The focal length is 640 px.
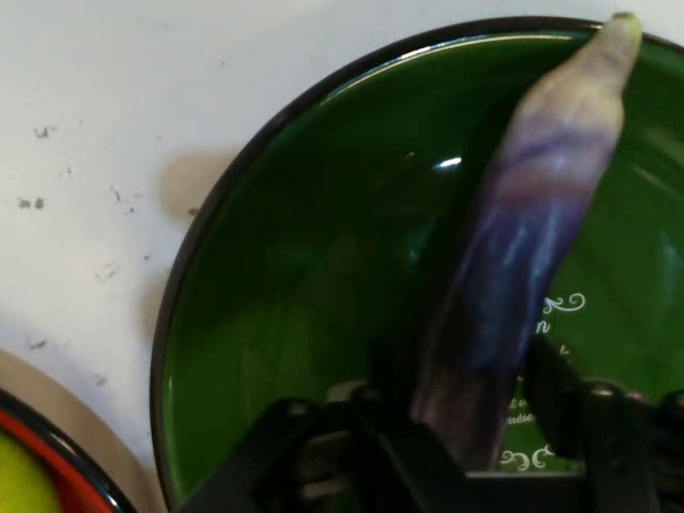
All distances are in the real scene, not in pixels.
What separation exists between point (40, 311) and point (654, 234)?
0.213m

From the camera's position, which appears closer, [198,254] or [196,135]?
[198,254]

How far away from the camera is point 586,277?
222 millimetres

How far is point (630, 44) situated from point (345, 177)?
0.090m

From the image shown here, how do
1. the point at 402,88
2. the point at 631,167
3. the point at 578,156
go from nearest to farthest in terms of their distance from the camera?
the point at 578,156
the point at 402,88
the point at 631,167

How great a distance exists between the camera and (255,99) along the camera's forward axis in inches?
8.75

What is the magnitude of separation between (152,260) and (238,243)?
4.0 centimetres

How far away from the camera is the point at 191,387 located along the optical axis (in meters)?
0.205

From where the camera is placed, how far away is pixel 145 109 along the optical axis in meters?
0.222

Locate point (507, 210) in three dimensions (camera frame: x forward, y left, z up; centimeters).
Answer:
(18.0, -4.6, 1.3)

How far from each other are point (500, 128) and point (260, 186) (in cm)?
7.9

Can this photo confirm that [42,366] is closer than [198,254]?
No

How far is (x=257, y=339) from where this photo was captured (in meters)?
0.217

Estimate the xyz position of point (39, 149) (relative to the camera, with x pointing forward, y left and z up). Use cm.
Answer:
(22.3, 10.4, 3.7)

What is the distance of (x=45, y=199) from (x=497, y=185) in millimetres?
152

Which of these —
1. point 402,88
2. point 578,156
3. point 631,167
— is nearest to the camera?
point 578,156

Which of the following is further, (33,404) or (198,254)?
(33,404)

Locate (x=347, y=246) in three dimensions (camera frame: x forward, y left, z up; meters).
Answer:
(0.220, -0.002, 0.003)

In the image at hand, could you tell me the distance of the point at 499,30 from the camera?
0.188 meters

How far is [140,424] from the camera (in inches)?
9.04

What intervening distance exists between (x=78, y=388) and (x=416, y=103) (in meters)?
0.152

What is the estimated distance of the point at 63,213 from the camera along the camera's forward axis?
22.5 centimetres

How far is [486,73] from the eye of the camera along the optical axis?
0.643 ft
